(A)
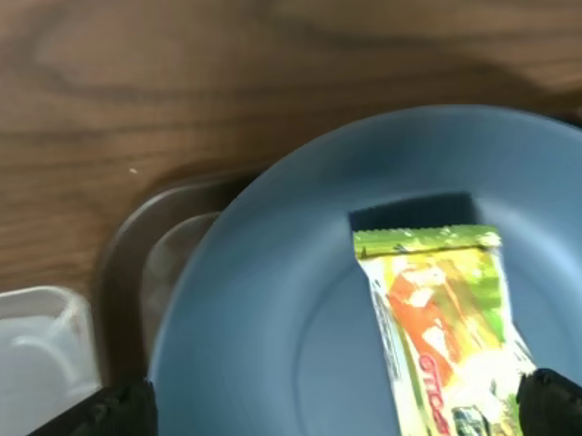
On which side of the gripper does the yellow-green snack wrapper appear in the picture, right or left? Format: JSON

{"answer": "right"}

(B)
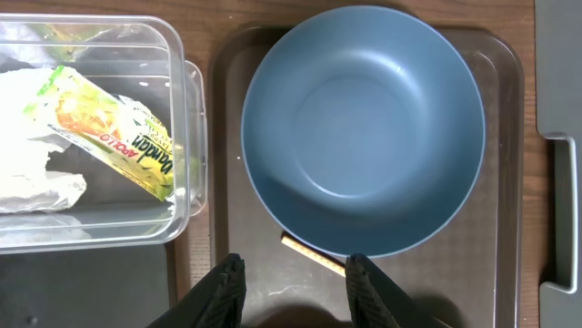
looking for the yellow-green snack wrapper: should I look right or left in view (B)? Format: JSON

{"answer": "left"}

